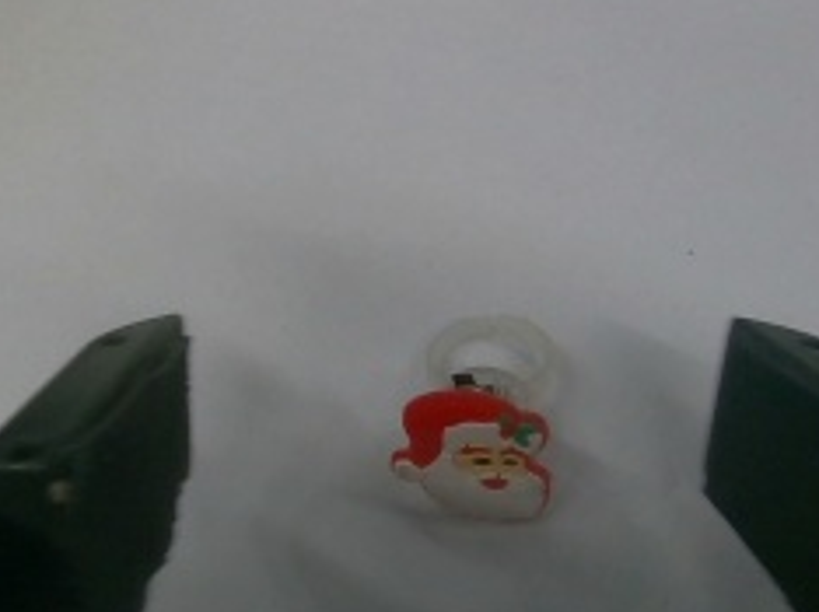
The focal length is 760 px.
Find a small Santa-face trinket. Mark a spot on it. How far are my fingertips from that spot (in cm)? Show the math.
Where the fingertips would meet: pixel (433, 369), depth ≈ 11.2 cm
Small Santa-face trinket: pixel (474, 431), depth ≈ 10.3 cm
Forward = object depth - fingertip depth = 10.3 - 11.2 = -0.9 cm
Right of the fingertips ≈ 0.5 cm
Down from the fingertips ≈ 0.8 cm
Total distance = √(forward² + right² + down²) = √((-0.9)² + 0.5² + 0.8²) = 1.3 cm
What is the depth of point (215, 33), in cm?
17.2
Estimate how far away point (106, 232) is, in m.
0.147
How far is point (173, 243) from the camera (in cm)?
14.5
